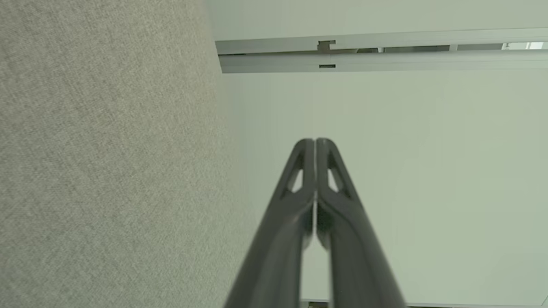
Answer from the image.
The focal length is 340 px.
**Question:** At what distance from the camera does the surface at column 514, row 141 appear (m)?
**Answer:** About 0.742 m

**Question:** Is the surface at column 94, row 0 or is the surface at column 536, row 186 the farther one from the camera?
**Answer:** The surface at column 536, row 186

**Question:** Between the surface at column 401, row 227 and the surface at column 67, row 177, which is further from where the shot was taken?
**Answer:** The surface at column 401, row 227

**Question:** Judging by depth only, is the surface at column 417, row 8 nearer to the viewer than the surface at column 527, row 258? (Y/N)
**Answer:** Y

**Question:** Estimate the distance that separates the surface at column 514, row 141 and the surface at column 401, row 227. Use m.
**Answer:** About 0.397 m

